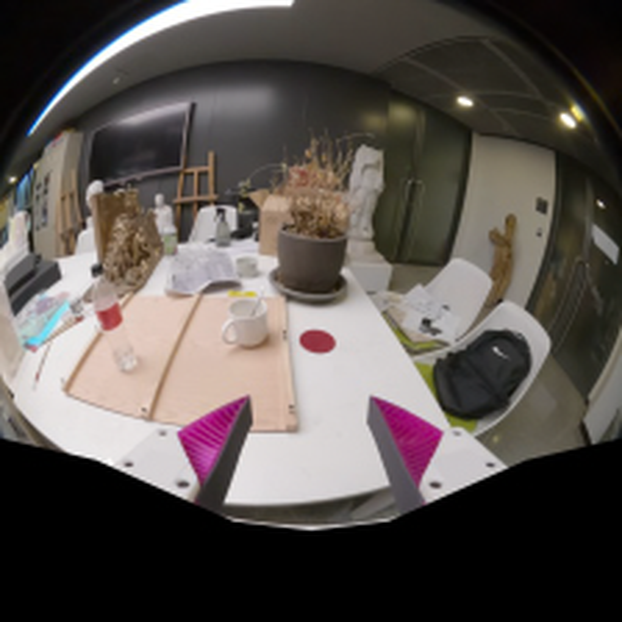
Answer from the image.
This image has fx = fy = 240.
what's the gap in depth from the tan mat at 173,367 to the black backpack at 484,376 The gap is 25.7 centimetres.
quick q: the red round coaster at 317,340 under 30 centimetres from the cam? No
Please give distance of the white cup at 245,323 from the red round coaster at 317,340. Around 19.4 centimetres.
Say whether the white table at 329,417 is located less than 70 centimetres from the camera that shot this. Yes
